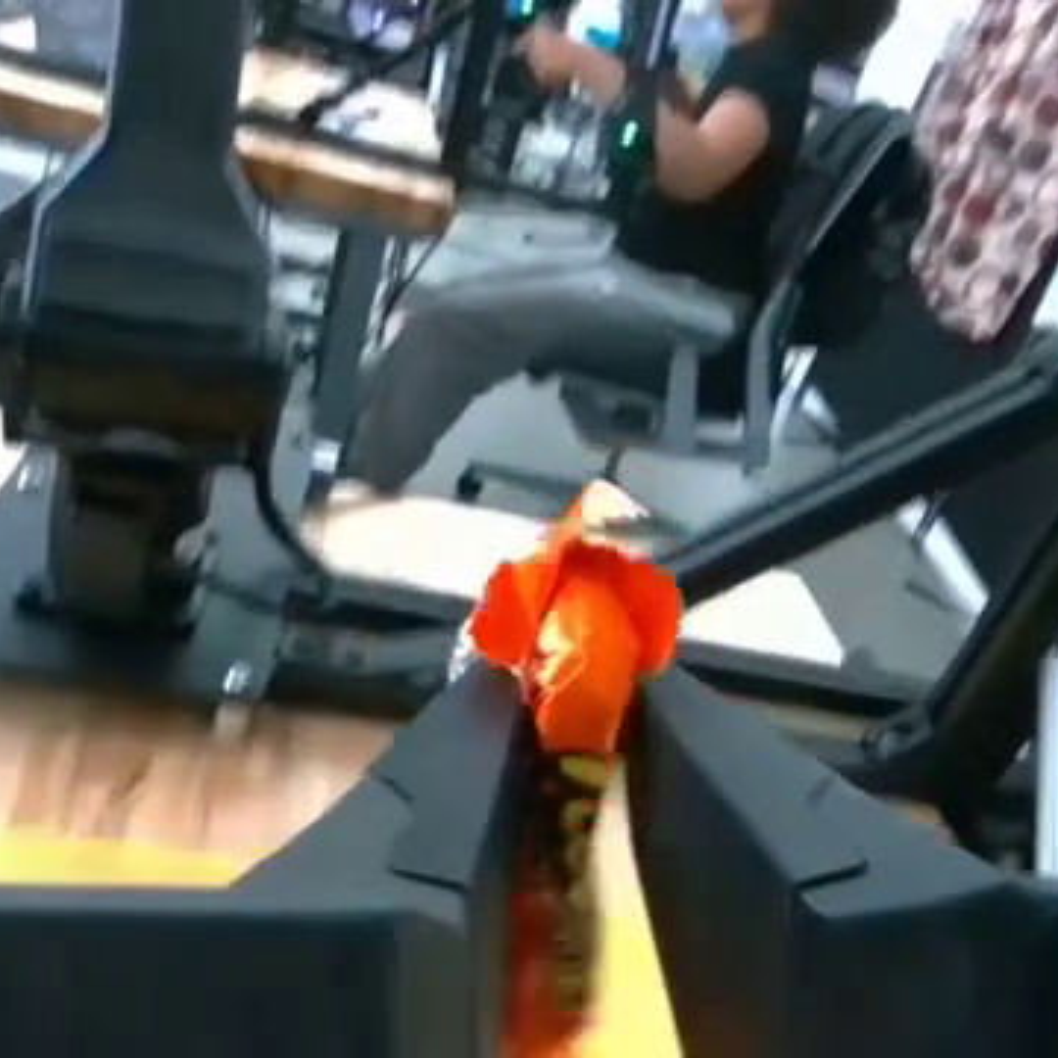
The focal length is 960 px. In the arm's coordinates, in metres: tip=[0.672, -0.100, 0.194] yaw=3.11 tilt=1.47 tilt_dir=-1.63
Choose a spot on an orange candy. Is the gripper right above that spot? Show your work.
Orange candy: pixel (571, 624)
Going straight down, the gripper lands at: (582, 703)
Error right in the image ≈ -0.007 m
Error up in the image ≈ -0.012 m (measured in the arm's xy plane; from this camera angle, the point appears above the landing spot)
Image right, in the arm's axes = (cos(yaw), sin(yaw)) = (cos(3.11), sin(3.11)) = (-1.000, 0.032)
Image up, in the arm's axes = (-sin(yaw), cos(yaw)) = (-0.032, -1.000)
Move = error right × image right + error up × image up = -0.007 × (-1.000, 0.032) + (-0.012) × (-0.032, -1.000) = (0.007, 0.012) m
Target = tip + move = (0.672, -0.100) + (0.007, 0.012) = (0.679, -0.088) m
Distance to move = √(0.007² + 0.012²) = 0.014 m
Lined up (within 0.02 m)? 0.014 < 0.02, so yes
